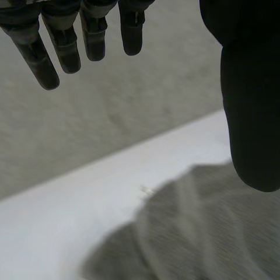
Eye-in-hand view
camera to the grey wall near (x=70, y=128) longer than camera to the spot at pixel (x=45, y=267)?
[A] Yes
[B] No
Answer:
[A] Yes
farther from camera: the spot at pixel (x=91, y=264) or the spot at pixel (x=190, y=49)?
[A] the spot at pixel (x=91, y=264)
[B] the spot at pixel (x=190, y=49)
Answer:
[B] the spot at pixel (x=190, y=49)
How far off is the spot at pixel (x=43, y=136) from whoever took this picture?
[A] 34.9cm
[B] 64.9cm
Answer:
[B] 64.9cm
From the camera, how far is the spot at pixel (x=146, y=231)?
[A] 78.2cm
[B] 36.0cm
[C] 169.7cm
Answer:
[B] 36.0cm
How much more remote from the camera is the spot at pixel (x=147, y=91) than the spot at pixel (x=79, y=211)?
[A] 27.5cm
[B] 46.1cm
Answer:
[A] 27.5cm
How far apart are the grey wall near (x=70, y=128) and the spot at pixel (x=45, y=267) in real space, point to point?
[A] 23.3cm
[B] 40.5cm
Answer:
[B] 40.5cm
